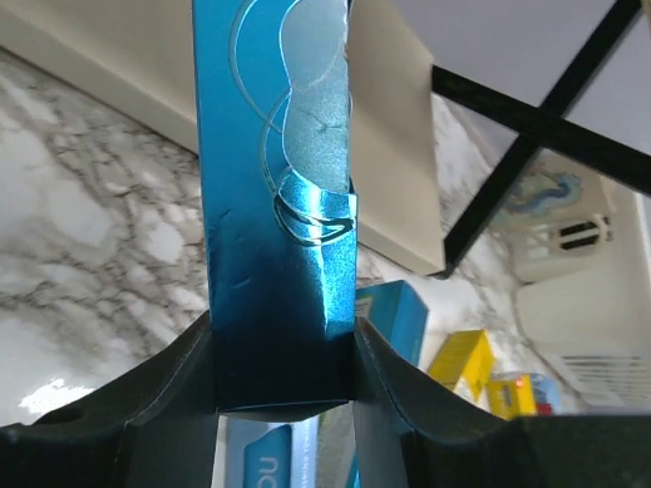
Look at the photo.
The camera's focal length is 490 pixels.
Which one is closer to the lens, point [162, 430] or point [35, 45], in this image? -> point [162, 430]
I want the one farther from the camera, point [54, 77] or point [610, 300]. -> point [610, 300]
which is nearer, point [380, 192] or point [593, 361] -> point [380, 192]
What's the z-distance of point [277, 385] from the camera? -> about 0.120 m
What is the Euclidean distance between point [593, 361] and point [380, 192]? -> about 0.441 m
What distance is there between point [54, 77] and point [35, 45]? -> about 0.024 m
